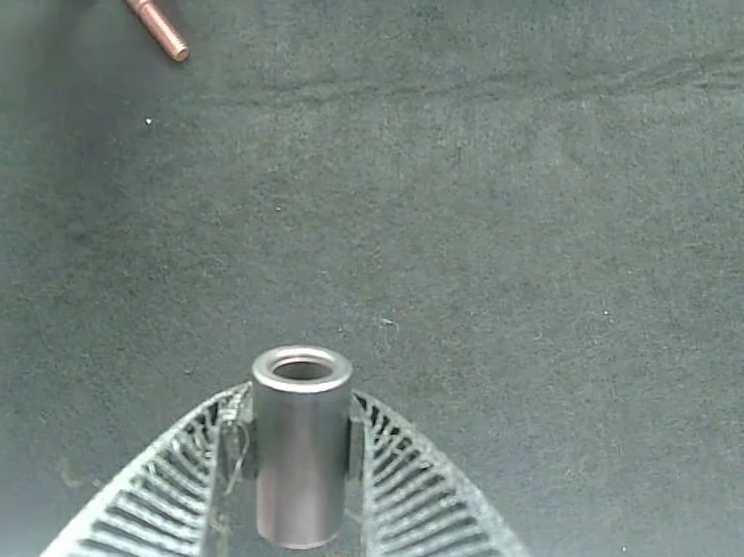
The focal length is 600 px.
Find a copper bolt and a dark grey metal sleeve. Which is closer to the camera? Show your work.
Copper bolt: pixel (163, 29), depth: about 30.3 cm
Dark grey metal sleeve: pixel (301, 384), depth: about 11.6 cm
Comparison: 11.6 < 30.3
Closer: dark grey metal sleeve
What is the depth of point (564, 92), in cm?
27.8
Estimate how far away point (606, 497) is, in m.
0.247
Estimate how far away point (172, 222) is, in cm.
28.7
